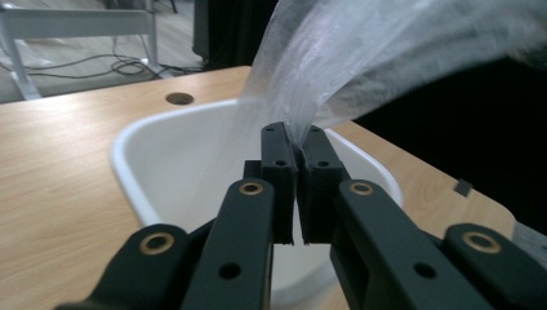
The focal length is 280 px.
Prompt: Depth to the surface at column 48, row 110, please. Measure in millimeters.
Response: 398

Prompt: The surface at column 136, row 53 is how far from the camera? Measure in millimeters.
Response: 2068

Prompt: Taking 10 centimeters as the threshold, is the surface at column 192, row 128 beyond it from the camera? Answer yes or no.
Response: Yes

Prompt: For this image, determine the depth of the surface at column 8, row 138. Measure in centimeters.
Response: 33.9

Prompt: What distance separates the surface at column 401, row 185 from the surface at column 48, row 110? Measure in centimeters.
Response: 52.7

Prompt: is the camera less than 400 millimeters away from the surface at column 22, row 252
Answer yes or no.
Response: Yes

